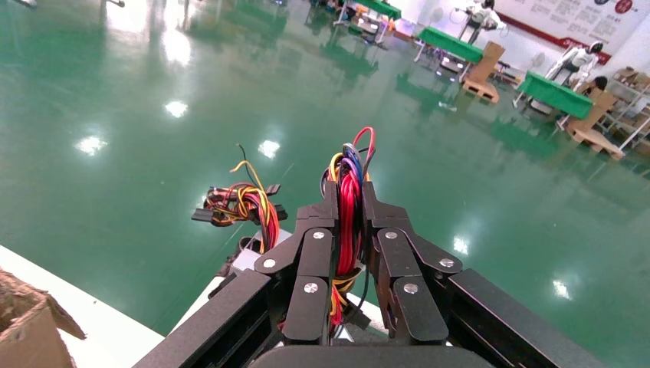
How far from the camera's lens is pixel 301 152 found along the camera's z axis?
2345 mm

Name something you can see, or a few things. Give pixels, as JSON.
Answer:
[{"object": "wires", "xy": [349, 221]}]

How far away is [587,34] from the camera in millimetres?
6111

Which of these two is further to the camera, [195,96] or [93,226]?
[195,96]

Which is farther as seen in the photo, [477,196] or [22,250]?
[477,196]

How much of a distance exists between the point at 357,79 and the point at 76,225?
10.576ft

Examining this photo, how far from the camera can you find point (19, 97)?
1826 millimetres

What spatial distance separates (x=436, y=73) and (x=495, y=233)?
369.7 cm

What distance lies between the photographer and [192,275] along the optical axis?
1361 mm

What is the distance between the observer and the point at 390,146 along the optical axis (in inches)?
114.32

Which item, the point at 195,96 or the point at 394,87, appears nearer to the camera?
the point at 195,96

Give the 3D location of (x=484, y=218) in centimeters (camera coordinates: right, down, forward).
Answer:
(119.2, 23.5, 251.8)

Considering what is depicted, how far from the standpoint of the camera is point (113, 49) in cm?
253.3

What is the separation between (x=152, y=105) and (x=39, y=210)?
101.8cm

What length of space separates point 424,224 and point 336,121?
1198 millimetres

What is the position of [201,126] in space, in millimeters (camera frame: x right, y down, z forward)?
(-813, -398, 2154)

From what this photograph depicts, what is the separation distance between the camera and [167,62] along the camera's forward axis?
8.740ft

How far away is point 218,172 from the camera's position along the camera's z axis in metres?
1.877
